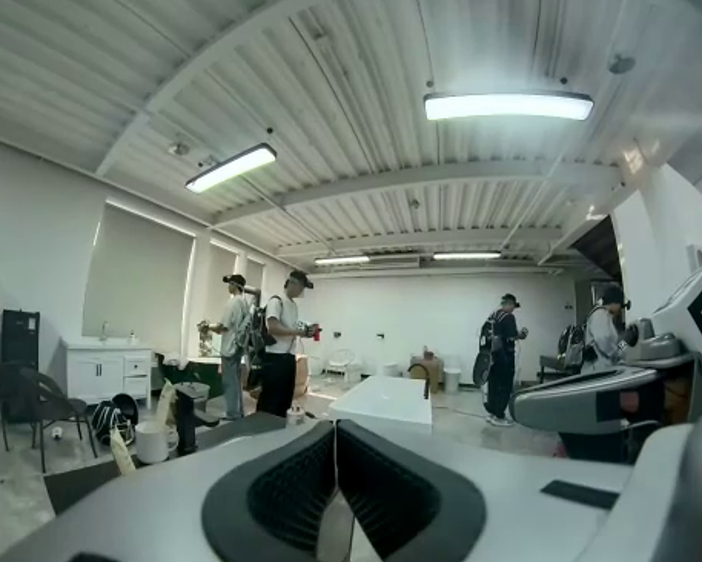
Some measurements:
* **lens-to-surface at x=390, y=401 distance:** 1.74 meters
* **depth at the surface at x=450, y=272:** 4.81 meters
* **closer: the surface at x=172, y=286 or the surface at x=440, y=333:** the surface at x=172, y=286
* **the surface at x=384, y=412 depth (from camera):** 1.49 meters
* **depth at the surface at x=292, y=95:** 1.54 meters
